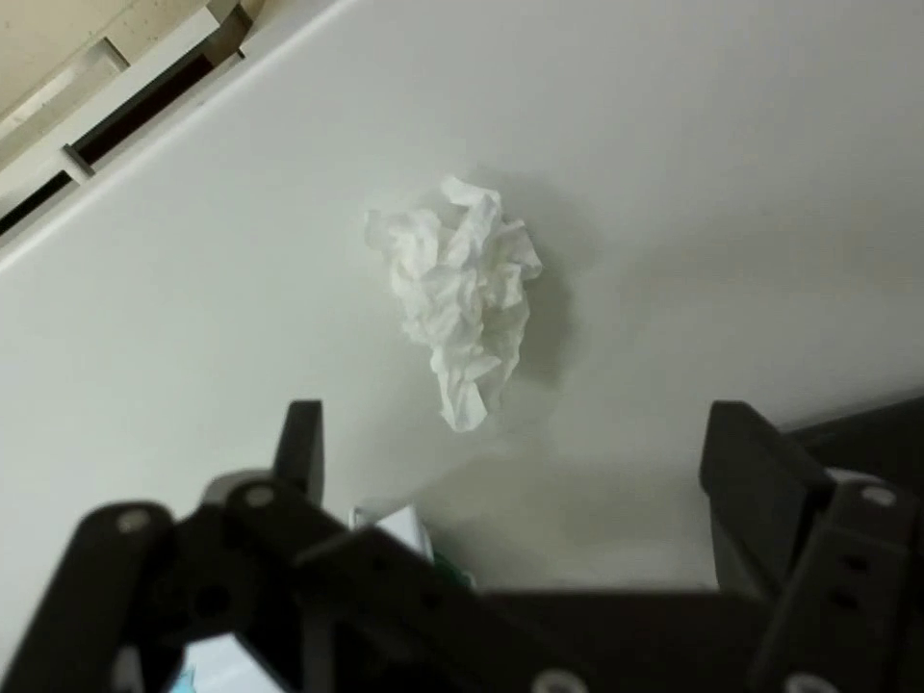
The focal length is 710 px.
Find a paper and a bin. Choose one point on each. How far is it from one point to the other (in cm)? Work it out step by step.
Paper: at (465, 290), depth ~ 23.5 cm
Bin: at (917, 434), depth ~ 27.9 cm
Gap across the image ~ 19.2 cm
Depth gap = 27.9 - 23.5 = 4.4 cm
Straight-line distance = sqrt(gap across the image**2 + depth gap**2) = sqrt(19.2**2 + 4.4**2) = 19.7 cm
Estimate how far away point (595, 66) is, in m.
0.22
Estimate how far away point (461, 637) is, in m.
0.08
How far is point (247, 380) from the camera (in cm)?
27.6
